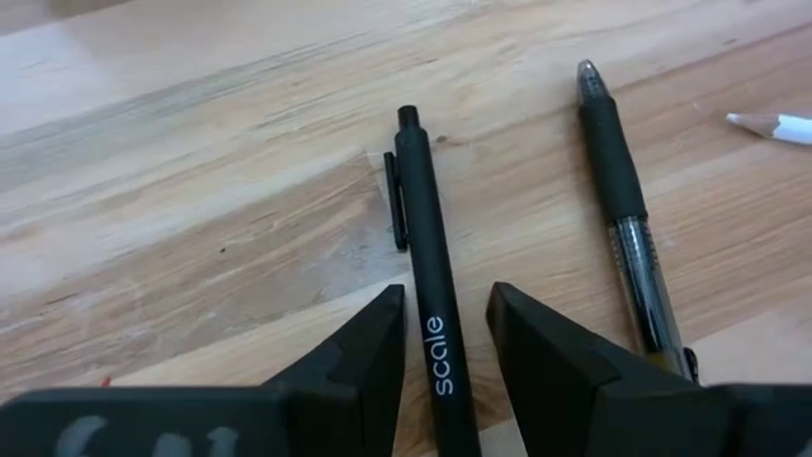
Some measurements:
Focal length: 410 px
> If I'm the end effector, what's the offset to the white pencil from my fingertips? Roughly is fine. Say it as you would aloud.
Ten centimetres right, then four centimetres up, then two centimetres forward
> Tell me whether the hand should shift up or down, as the wrist camera sees it, to point at the black pen.
Up
